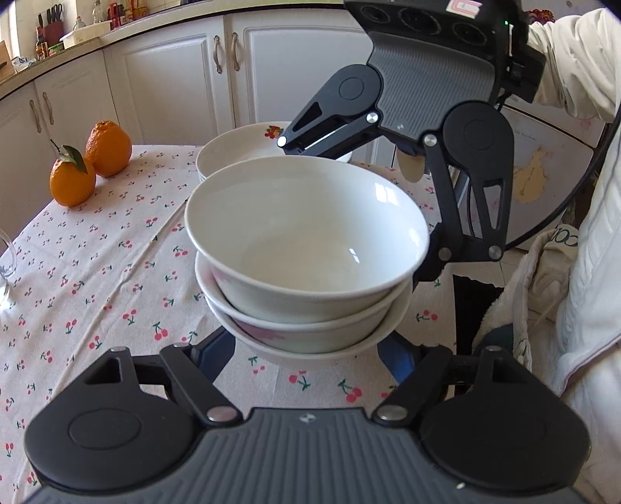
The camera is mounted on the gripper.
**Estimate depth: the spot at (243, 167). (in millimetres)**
It's 146 mm away.

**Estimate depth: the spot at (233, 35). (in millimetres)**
It's 699 mm away.

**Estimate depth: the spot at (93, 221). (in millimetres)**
It's 300 mm away.

